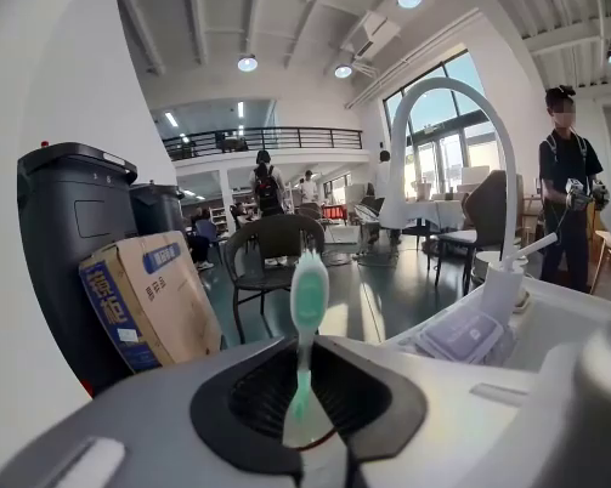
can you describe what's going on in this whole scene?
a gripper is holding a toothbrush in a big, bright room with white walls and a railed upper level. there are chairs, tables, dark bins and a cardboard box around, with tall windows letting in sunlight. several people are standing or sitting about the room, and one on the right is wearing dark clothes and holding some equipment.

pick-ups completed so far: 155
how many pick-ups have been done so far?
155 pick-ups have been completed so far.

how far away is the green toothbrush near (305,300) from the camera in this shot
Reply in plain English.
It's about 0.09 metres away.

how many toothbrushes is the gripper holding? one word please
one

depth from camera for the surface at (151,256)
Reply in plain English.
About 0.52 metres.

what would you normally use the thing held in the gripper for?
it's normally used for brushing your teeth.

